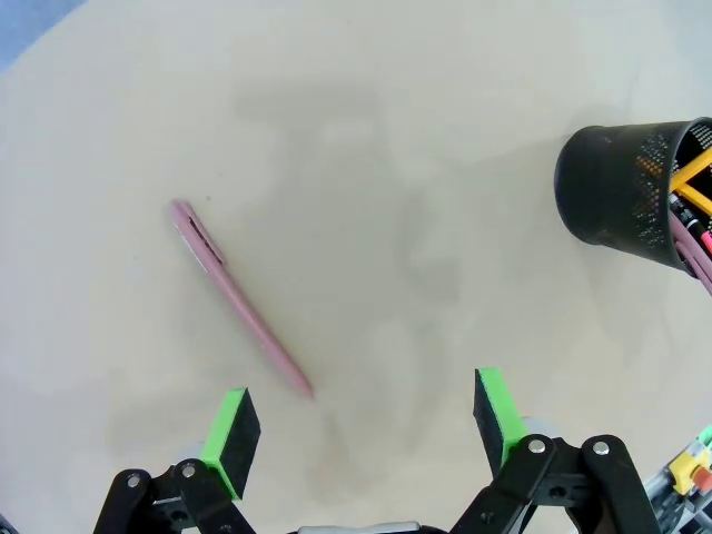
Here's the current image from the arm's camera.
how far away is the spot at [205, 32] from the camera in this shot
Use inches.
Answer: Its depth is about 7.4 inches.
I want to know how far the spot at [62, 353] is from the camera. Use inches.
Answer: I'd say 8.7 inches.
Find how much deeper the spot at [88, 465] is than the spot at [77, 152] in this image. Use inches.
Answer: That's about 2.0 inches.
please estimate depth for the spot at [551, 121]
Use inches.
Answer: Roughly 8.9 inches from the viewpoint.
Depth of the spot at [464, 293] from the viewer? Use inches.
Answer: I'd estimate 9.7 inches.
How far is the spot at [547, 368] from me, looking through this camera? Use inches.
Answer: I'd estimate 10.6 inches.
